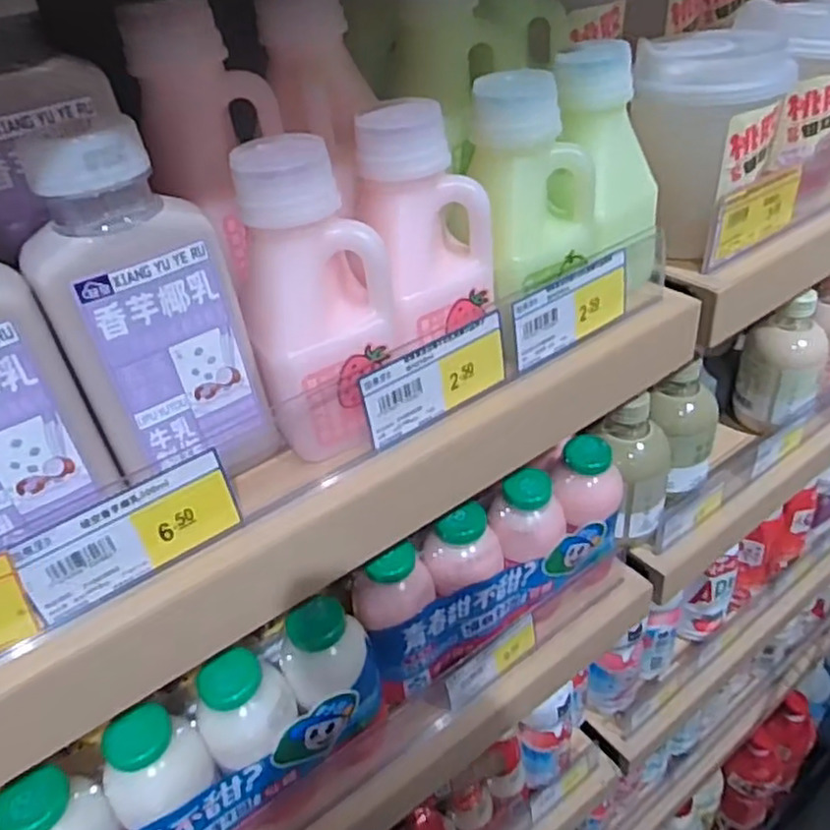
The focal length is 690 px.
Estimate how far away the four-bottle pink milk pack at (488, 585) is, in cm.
47.7
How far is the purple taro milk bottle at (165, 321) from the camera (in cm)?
27.8
